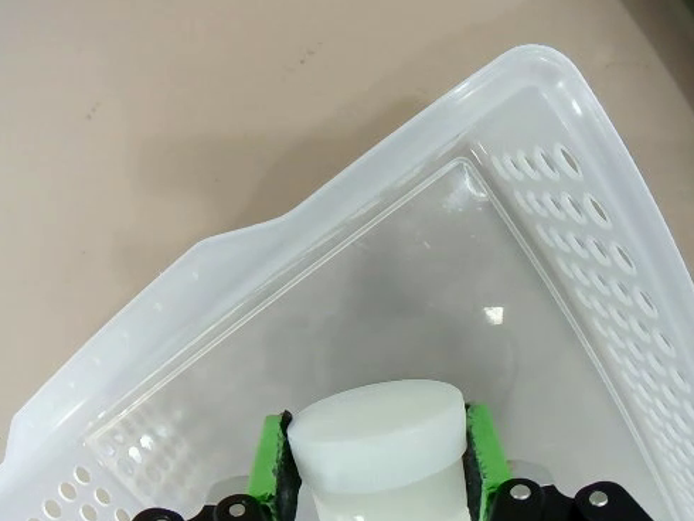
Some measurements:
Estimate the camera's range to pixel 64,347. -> 18.0 centimetres.
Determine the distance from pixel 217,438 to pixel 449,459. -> 9.2 centimetres.
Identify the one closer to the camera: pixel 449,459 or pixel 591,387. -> Pixel 449,459.
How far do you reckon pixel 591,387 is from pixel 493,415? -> 3.8 centimetres.
